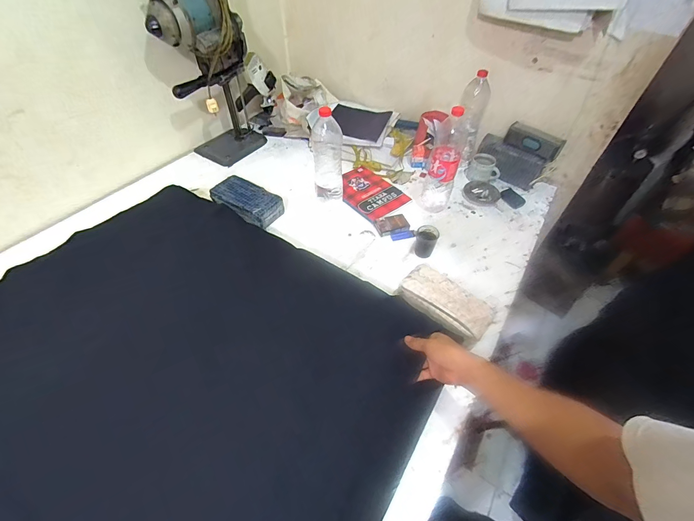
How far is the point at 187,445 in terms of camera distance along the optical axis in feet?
1.770

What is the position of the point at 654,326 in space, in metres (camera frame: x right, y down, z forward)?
(0.720, 0.153, 0.769)

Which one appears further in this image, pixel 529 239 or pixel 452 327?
pixel 529 239

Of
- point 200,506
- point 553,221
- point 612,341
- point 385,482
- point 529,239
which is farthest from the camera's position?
point 553,221

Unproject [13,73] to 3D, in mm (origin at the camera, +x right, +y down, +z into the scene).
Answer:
(-798, -447, 786)

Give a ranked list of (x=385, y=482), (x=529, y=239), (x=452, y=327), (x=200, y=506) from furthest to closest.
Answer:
(x=529, y=239), (x=452, y=327), (x=385, y=482), (x=200, y=506)

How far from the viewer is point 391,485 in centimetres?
52.9

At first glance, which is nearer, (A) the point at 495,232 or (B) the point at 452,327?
(B) the point at 452,327

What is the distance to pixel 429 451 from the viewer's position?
2.088ft

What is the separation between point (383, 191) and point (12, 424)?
1.029 metres

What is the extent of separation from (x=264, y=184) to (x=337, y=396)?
805 millimetres

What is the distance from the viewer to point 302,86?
1332 millimetres

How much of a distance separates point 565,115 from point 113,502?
1.468m

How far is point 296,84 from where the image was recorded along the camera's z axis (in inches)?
51.23

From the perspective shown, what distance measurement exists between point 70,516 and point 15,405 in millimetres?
229

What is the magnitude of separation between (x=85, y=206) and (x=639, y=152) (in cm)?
260.5

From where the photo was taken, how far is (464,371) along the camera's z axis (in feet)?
1.838

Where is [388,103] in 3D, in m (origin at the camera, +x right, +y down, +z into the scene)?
(0.172, -0.657, 1.372)

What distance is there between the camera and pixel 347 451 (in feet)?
1.757

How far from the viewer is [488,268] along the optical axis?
93.2 cm

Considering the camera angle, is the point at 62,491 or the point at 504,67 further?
the point at 504,67

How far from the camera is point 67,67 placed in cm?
87.2

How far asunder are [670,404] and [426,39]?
4.229 feet
